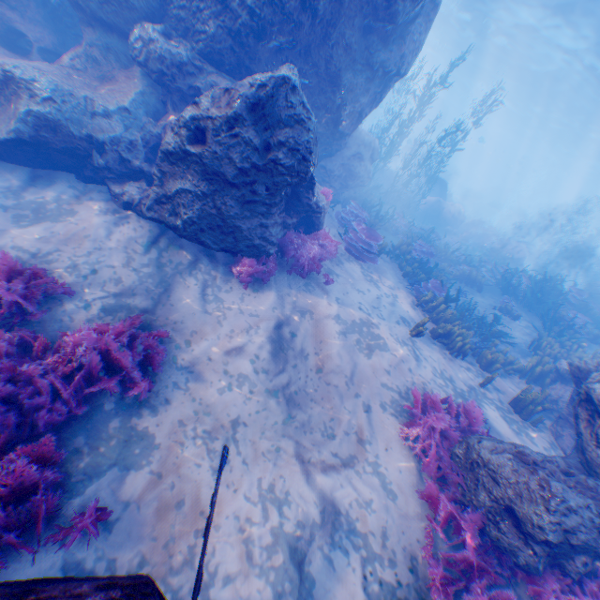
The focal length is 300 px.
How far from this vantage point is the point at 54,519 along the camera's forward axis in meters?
3.14

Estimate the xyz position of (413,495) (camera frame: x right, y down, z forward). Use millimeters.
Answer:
(1872, 3212, 4930)

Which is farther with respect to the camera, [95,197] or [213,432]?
[95,197]

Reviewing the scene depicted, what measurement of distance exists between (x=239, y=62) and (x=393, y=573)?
10.2 meters

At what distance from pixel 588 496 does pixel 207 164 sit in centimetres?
815

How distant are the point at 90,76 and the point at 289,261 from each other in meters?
6.56

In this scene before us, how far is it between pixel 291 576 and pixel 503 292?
1379 cm

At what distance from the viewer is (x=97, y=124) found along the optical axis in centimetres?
637

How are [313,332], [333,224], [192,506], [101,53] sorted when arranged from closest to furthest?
1. [192,506]
2. [313,332]
3. [101,53]
4. [333,224]

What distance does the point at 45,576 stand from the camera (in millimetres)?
2840

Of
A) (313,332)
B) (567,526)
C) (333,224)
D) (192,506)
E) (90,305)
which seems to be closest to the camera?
(192,506)

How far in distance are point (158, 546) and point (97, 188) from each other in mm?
7328

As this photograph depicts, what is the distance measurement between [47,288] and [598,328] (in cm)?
1925

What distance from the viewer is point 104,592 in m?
2.09

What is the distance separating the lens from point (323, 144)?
10.3 m

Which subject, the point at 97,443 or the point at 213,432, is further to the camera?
the point at 213,432

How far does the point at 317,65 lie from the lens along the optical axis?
7.59m

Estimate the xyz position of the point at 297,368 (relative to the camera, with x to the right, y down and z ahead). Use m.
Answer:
(-0.05, 1.37, 5.95)

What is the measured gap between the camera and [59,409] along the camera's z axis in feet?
12.2

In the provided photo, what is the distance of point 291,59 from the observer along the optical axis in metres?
7.46

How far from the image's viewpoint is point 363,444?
17.4ft

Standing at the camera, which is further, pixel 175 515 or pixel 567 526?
pixel 567 526

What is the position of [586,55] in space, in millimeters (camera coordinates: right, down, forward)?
(18482, -15760, 19359)
